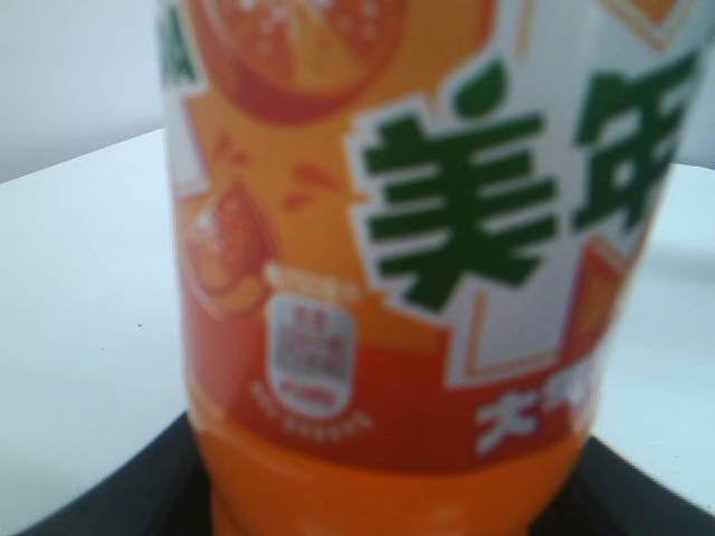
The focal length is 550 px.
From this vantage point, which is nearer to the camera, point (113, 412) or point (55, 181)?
point (113, 412)

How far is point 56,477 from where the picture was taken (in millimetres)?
221

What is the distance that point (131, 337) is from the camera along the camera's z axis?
302 mm

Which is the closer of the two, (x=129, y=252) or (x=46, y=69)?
(x=129, y=252)

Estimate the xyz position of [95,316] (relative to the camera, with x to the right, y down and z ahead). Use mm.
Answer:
(-151, 38, 318)

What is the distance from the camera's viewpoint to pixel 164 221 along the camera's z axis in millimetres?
435

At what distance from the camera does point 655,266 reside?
0.409 m

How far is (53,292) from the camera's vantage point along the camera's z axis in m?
0.338

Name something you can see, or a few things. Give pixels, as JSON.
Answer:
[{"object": "label", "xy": [391, 222]}]

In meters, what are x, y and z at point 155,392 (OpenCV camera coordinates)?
(-0.097, 0.069, 0.266)

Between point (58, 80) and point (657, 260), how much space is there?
0.592 m

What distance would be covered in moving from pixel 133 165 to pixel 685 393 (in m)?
0.493

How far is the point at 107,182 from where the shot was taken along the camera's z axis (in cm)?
49.9

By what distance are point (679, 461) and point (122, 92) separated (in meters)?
0.654

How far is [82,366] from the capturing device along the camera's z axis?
0.280 meters

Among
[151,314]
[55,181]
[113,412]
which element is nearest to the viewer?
[113,412]

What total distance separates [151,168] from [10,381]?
31.0cm

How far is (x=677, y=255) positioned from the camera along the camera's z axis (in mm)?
428
